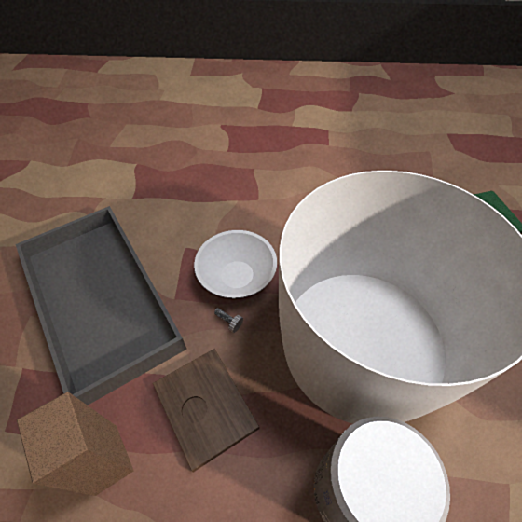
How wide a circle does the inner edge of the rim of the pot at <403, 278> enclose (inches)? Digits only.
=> 7.3
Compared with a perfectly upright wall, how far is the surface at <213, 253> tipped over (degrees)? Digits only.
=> 42
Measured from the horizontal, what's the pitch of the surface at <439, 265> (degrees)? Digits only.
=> 86
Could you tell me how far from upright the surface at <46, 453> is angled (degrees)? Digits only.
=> 90
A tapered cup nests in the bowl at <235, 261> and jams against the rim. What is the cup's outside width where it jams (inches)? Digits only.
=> 3.4
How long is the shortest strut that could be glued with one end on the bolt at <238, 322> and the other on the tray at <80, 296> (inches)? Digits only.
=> 1.7
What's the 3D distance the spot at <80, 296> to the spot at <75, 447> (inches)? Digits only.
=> 8.7
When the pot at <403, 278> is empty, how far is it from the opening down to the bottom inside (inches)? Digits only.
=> 6.0
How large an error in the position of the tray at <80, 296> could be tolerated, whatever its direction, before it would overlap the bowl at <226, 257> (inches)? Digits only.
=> 1.8
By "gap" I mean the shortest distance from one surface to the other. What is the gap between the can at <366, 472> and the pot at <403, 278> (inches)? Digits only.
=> 0.3
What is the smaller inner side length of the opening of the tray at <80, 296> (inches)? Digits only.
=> 4.2
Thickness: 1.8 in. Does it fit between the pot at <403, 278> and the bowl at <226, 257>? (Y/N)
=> N.
